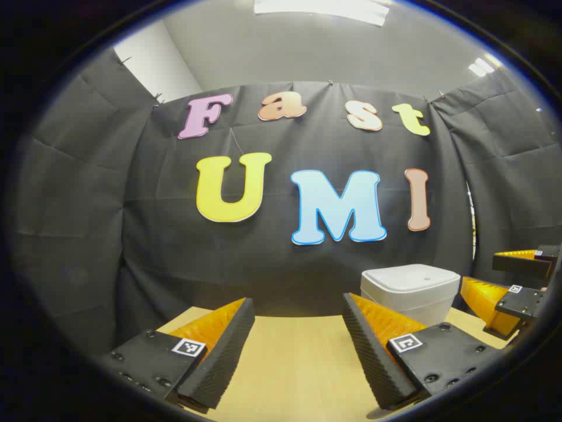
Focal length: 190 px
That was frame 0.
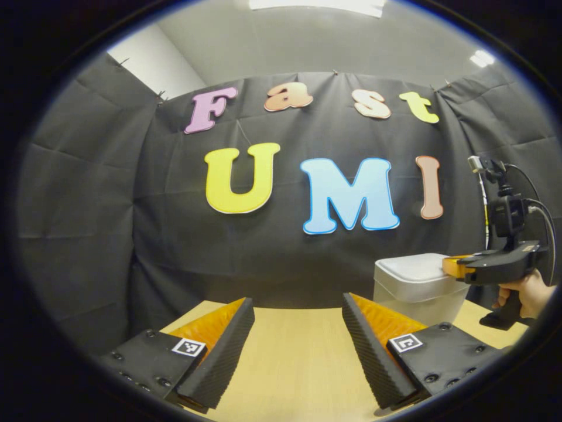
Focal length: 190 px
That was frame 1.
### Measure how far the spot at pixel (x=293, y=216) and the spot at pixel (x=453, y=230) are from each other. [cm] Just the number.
87.7

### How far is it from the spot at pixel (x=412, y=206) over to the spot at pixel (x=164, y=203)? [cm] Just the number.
126.3

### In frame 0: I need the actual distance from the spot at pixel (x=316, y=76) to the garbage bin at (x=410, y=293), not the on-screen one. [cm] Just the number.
210.3

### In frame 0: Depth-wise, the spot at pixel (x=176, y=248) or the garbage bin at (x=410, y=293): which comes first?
garbage bin at (x=410, y=293)

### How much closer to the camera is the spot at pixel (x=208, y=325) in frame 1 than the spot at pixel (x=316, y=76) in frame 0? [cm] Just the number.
133.7

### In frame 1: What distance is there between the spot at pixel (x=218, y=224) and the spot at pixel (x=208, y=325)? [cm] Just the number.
76.4

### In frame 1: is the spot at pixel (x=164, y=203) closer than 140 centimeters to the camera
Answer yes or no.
yes

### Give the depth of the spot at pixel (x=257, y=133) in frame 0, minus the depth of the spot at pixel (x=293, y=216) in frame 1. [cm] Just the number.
12.4

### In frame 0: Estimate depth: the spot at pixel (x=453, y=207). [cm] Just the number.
75.1

